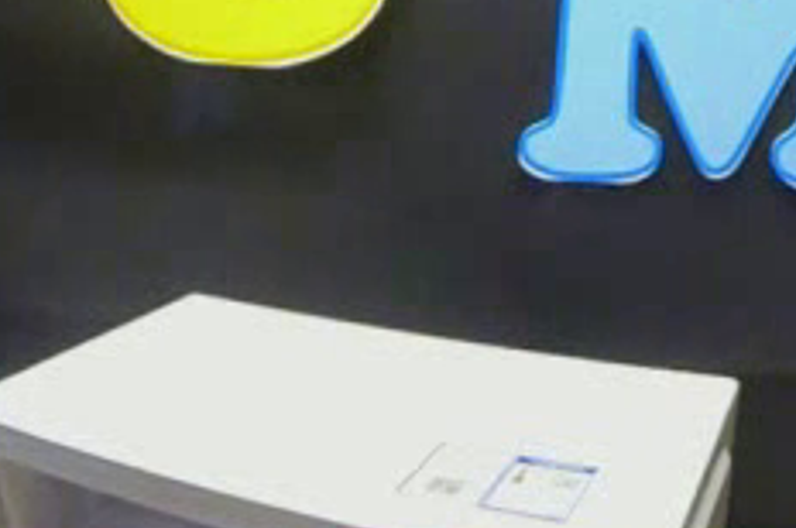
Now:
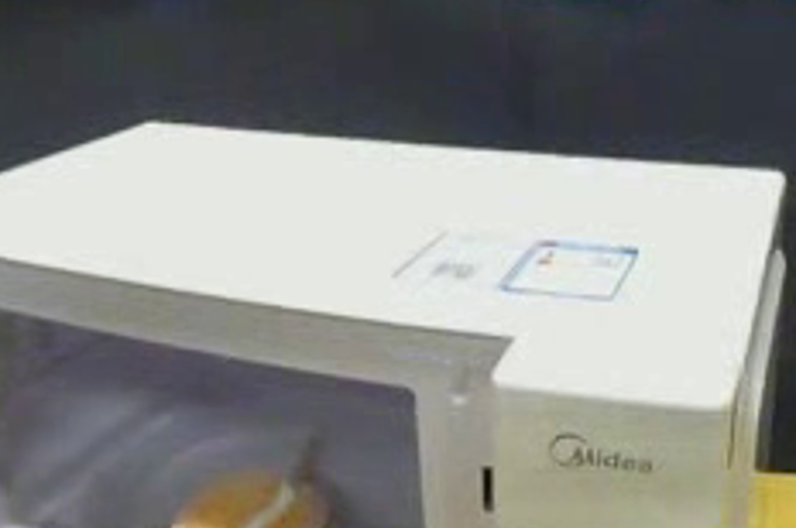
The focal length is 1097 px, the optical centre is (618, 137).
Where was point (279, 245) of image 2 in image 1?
[306, 448]
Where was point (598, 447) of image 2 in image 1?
out of view
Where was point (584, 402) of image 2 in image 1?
out of view
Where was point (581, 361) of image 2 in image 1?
out of view
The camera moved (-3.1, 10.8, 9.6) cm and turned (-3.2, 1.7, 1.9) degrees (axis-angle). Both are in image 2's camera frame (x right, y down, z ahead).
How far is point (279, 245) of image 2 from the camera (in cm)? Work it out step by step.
Match in image 1: (306, 448)
Lens distortion: too large to triangulate
Depth ≈ 44.5 cm
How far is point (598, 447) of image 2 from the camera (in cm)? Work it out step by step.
Match in image 1: out of view, so can't triangulate
Depth ≈ 33.7 cm
